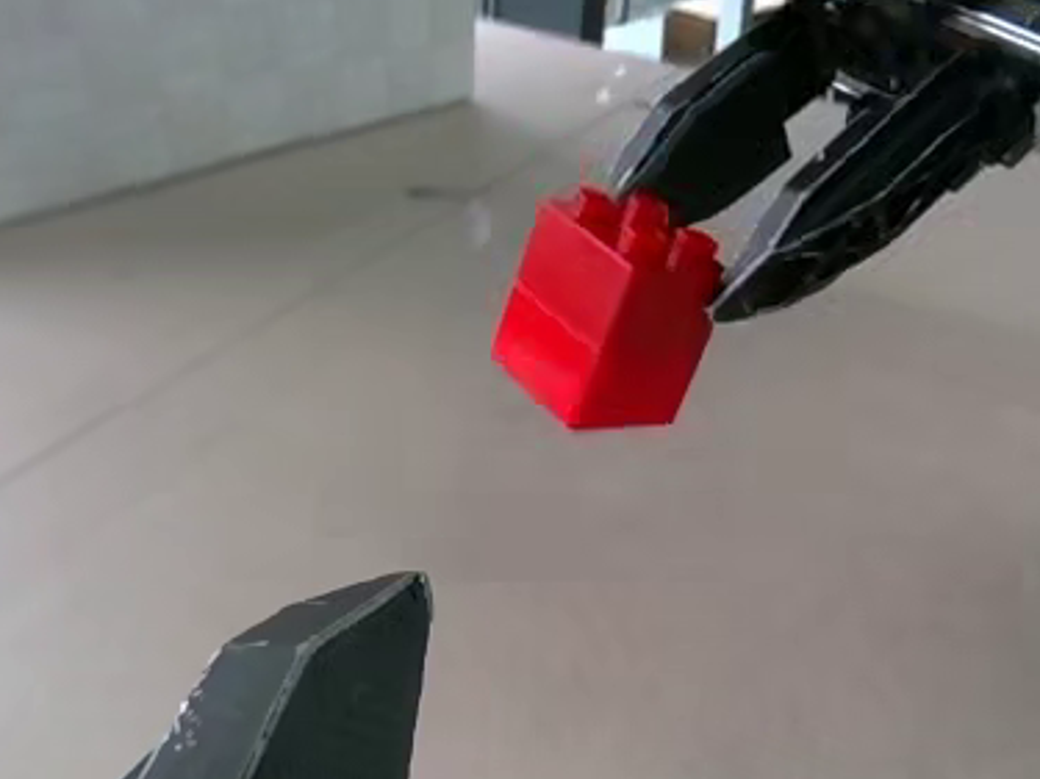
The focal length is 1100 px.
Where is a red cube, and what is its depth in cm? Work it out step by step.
Position in the image: (603, 331)
Edge pixels: (571, 425), (651, 197)
Span in the image = √((651 - 571)² + (425 - 197)²) = 242 px
Real span ≈ 4.9 cm
Distance = focal length · real span / span in the image = 1100 · 4.9 / 242 = 22.3 cm
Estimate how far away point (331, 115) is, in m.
0.528
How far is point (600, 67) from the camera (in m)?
0.669
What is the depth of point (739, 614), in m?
0.288
